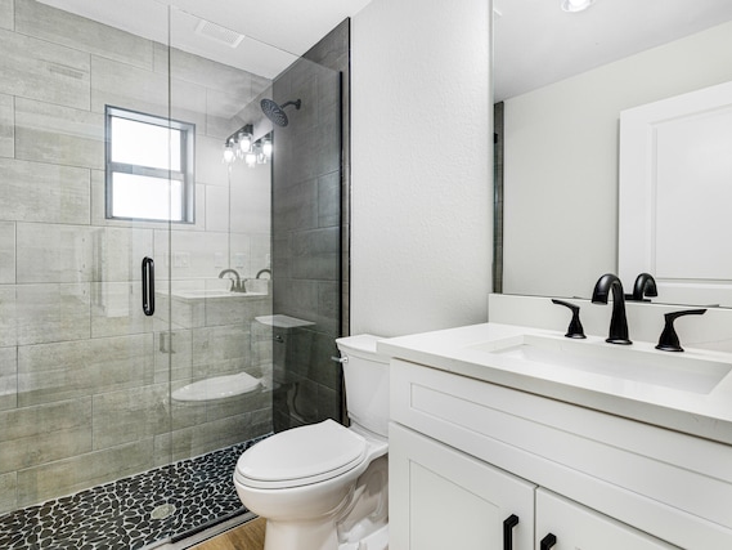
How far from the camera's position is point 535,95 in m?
1.37

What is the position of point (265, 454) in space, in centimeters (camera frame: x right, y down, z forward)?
(-36, 64, 137)

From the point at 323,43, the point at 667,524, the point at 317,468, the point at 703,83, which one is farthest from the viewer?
the point at 323,43

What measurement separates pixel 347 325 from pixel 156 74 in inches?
62.3

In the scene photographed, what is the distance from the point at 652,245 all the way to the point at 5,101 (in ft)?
8.11

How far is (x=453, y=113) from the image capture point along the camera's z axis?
1.55 metres

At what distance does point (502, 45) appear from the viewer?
1.42 m

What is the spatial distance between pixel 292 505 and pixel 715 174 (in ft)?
4.89

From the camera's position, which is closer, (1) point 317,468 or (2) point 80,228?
(1) point 317,468

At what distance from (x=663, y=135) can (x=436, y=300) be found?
88 centimetres

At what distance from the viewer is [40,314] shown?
172cm

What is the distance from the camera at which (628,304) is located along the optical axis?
1121mm

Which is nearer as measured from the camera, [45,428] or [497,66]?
[497,66]

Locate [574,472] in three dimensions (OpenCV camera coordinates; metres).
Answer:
(0.37, 0.35, 0.72)

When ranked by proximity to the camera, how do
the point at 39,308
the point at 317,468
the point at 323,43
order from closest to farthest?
the point at 317,468 < the point at 39,308 < the point at 323,43

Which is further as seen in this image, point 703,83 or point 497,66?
point 497,66

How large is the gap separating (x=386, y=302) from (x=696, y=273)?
1115 mm

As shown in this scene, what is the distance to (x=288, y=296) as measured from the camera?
210 cm

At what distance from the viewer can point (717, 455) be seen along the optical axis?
1.90 feet

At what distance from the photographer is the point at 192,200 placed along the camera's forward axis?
1.88m

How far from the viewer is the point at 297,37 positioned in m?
2.20

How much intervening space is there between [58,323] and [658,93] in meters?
2.45

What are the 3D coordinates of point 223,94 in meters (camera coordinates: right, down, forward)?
(-0.72, -0.90, 1.93)
